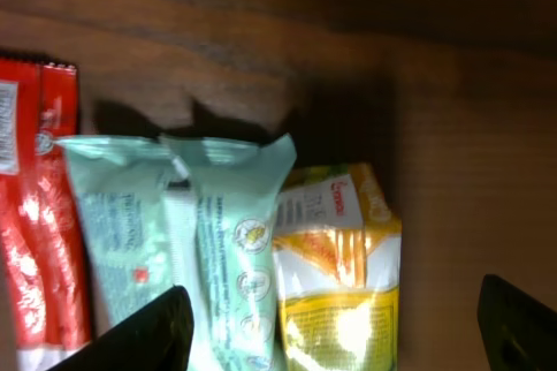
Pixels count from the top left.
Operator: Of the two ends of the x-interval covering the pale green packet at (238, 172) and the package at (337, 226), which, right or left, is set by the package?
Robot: right
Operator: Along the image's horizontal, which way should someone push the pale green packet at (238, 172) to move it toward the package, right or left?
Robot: right
